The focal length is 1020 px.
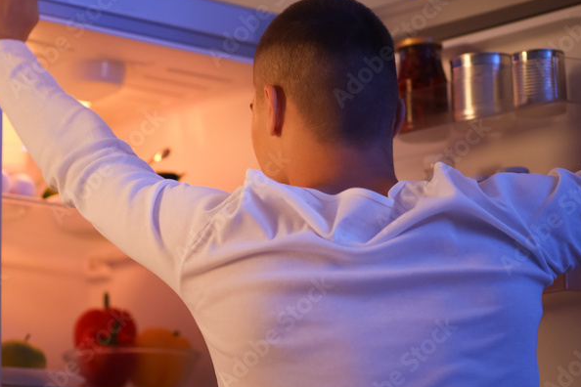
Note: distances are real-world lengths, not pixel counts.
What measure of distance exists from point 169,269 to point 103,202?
0.11 m

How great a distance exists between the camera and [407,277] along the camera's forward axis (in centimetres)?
93

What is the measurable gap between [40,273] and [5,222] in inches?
4.6

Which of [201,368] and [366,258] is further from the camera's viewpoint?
[201,368]

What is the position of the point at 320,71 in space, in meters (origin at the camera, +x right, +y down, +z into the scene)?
(0.03, -0.13, 1.08)

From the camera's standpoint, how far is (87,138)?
1.12m

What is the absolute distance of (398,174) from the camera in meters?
1.65

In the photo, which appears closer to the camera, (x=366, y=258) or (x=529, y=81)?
(x=366, y=258)

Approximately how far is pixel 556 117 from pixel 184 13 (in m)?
0.57

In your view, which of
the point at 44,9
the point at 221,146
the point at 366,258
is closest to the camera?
the point at 366,258

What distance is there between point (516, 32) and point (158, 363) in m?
0.81

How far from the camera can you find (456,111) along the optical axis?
1.52m

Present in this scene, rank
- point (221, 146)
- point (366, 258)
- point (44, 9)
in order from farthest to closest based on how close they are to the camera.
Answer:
point (221, 146) > point (44, 9) > point (366, 258)

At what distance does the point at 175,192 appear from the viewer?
1011mm

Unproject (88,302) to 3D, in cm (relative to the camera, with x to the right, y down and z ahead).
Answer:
(-39, 21, 195)

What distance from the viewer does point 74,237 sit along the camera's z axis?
1.88 metres

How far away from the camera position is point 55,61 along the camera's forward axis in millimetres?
1597

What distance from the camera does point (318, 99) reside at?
42.5 inches

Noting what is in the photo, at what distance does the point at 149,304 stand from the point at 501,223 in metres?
1.06

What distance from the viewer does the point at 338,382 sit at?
3.06 feet

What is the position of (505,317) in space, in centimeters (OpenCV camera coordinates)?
(20, 12, 95)

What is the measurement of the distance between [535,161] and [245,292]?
27.0 inches

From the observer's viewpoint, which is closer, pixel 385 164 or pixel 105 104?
pixel 385 164
